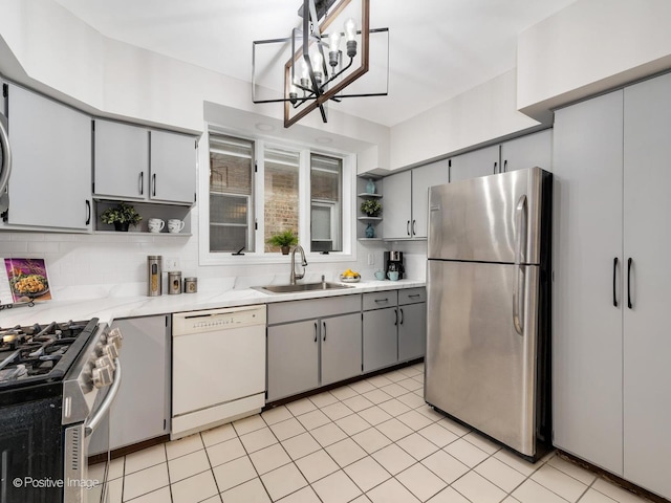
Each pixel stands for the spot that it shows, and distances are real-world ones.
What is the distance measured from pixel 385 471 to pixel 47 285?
2.48 m

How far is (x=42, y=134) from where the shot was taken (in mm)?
1775

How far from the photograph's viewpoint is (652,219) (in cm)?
159

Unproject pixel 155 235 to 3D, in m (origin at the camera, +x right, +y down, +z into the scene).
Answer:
(-1.45, -0.13, 2.48)

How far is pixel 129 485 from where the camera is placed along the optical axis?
1688mm

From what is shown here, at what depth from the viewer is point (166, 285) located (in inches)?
99.6

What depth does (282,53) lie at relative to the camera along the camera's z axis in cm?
229

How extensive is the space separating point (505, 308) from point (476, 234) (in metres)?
0.52

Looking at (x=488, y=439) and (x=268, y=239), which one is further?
(x=268, y=239)

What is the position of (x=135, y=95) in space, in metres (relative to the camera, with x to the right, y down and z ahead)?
(-1.39, -1.08, 2.14)

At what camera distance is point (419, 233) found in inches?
135

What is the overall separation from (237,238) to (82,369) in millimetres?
2263

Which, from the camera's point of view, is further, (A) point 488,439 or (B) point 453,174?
(B) point 453,174

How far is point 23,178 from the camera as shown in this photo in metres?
1.69

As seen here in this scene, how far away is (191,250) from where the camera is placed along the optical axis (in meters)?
2.72

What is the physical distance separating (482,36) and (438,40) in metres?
0.29

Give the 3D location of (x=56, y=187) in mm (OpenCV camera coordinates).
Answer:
(-1672, -386, 1840)

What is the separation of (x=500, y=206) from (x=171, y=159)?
2.36 m

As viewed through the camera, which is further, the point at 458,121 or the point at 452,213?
the point at 458,121

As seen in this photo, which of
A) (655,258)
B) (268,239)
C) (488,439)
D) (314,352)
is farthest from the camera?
(268,239)

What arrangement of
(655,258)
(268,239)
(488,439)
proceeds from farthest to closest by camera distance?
(268,239)
(488,439)
(655,258)

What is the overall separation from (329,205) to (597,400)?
298 cm

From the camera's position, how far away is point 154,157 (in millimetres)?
2254
